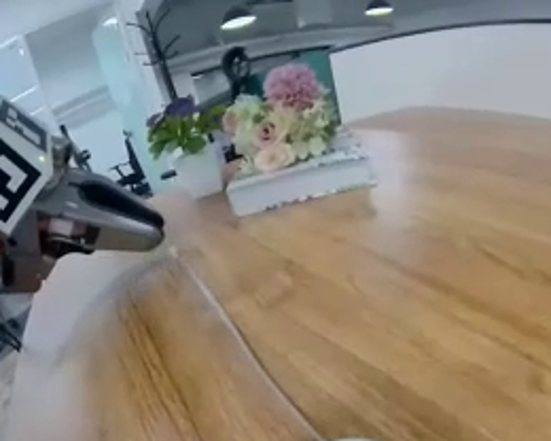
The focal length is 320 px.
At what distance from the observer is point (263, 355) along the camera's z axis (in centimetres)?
17.6

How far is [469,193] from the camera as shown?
0.304m

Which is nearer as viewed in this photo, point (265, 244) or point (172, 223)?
point (265, 244)

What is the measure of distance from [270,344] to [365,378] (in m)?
0.066

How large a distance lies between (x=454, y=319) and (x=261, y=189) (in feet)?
0.900

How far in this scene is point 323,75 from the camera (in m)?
1.307

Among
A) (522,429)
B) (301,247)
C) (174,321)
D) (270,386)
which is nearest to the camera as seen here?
(522,429)

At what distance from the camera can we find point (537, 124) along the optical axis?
56.7cm

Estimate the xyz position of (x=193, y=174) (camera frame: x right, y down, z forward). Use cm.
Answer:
(-12.2, -7.1, 51.7)

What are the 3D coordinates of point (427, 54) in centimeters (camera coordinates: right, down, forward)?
(39.1, -49.8, 86.4)

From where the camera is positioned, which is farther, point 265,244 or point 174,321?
point 265,244

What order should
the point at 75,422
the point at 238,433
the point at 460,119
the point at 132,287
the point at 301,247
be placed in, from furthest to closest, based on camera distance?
the point at 460,119
the point at 132,287
the point at 301,247
the point at 75,422
the point at 238,433

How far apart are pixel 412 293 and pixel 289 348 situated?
0.085m

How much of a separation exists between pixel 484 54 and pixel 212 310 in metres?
0.883

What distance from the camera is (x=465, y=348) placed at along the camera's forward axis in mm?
132

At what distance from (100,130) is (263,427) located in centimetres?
567.0

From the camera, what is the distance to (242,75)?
1.848m

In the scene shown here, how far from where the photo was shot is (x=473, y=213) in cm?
26.2

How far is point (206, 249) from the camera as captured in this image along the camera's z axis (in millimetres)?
345

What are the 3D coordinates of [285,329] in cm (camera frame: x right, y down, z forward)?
(0.4, 6.6, 19.0)

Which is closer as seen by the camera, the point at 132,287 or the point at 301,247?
the point at 301,247

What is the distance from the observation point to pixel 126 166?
516.6 centimetres

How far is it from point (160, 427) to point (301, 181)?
0.294 metres
